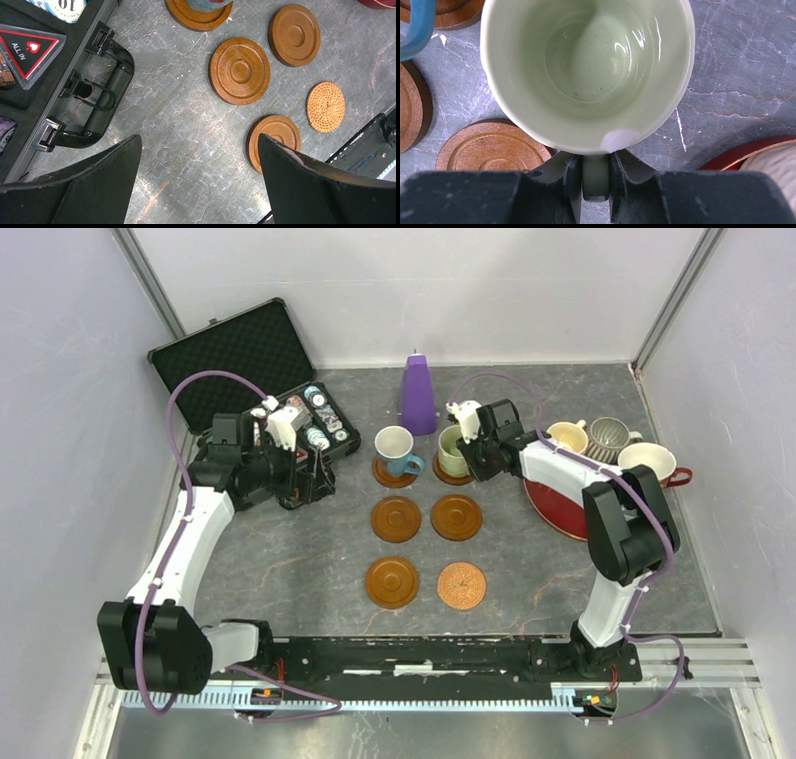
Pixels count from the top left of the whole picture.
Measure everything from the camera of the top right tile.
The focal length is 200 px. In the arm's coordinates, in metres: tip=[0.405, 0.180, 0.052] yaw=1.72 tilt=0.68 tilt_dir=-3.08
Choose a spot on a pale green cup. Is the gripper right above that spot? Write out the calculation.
Pale green cup: pixel (586, 70)
Where the gripper would land: (594, 135)
Offset right in the image ≈ -0.005 m
Offset up in the image ≈ 0.046 m
Image right, in the arm's axes = (cos(yaw), sin(yaw)) = (cos(1.72), sin(1.72)) = (-0.149, 0.989)
Image up, in the arm's axes = (-sin(yaw), cos(yaw)) = (-0.989, -0.149)
Move = offset right * image right + offset up * image up = -0.005 * (-0.149, 0.989) + 0.046 * (-0.989, -0.149) = (-0.045, -0.012) m
Goal = tip + move = (0.405, 0.180) + (-0.045, -0.012) = (0.360, 0.168) m
Distance to move = sqrt((-0.045)^2 + (-0.012)^2) = 0.047 m
Lined up (within 0.02 m)? 0.047 >= 0.02, so no
